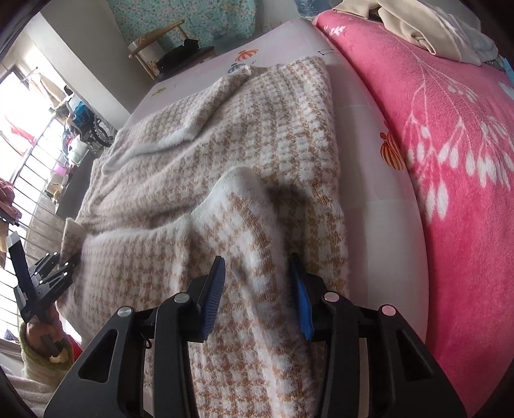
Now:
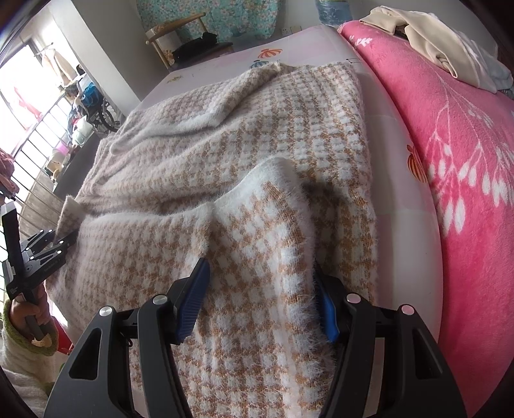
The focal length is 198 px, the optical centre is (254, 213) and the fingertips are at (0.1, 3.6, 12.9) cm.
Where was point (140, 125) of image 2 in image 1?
[127, 144]
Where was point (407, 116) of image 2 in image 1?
[382, 101]
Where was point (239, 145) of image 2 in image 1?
[210, 157]
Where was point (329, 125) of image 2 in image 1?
[295, 125]
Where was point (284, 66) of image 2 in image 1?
[255, 69]
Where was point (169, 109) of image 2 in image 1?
[151, 126]
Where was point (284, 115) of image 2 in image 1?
[252, 121]
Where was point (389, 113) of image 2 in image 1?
[362, 101]
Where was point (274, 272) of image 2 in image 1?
[247, 274]
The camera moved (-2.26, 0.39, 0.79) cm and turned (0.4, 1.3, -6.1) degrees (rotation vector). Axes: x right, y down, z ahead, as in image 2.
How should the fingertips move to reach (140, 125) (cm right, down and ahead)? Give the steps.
Match in image 1: (127, 144)
Lens distortion: too large to triangulate
Estimated depth ≈ 23.8 cm
Right of the camera ≈ -16.9 cm
Down from the camera ≈ -13.0 cm
Offset = (right, down, depth) - fingertips = (-16.9, -13.0, 23.8) - (0.1, 3.6, 12.9) = (-17.0, -16.6, 10.9) cm
Between the fingers? no
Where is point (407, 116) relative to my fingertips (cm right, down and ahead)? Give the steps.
Match in image 1: (382, 101)
Lens distortion: too large to triangulate
Estimated depth ≈ 14.6 cm
Right of the camera ≈ 16.5 cm
Down from the camera ≈ -10.4 cm
Offset = (right, down, depth) - fingertips = (16.5, -10.4, 14.6) - (0.1, 3.6, 12.9) = (16.4, -14.0, 1.7) cm
Between the fingers? no
